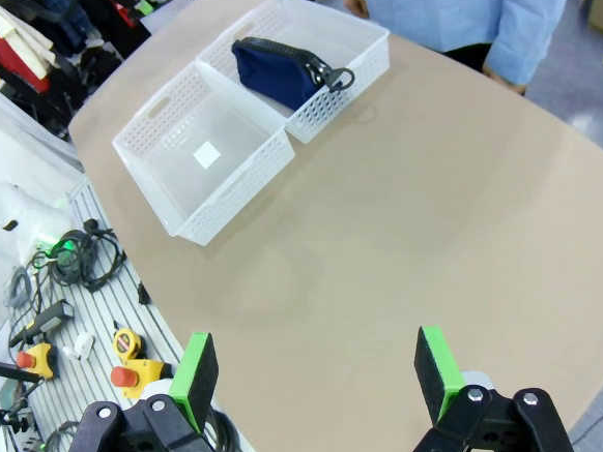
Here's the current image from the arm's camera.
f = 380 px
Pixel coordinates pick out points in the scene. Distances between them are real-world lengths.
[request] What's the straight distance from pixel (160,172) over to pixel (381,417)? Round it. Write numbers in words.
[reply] Twenty-one inches.
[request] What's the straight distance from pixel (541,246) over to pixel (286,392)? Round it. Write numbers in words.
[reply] Fourteen inches.
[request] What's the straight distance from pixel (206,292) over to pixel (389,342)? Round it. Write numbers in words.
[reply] Ten inches.
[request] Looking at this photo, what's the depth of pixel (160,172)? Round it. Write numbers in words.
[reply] Twenty-five inches.
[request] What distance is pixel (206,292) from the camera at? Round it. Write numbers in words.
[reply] Twenty inches.
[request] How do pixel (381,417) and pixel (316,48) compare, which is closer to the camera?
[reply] Pixel (381,417).
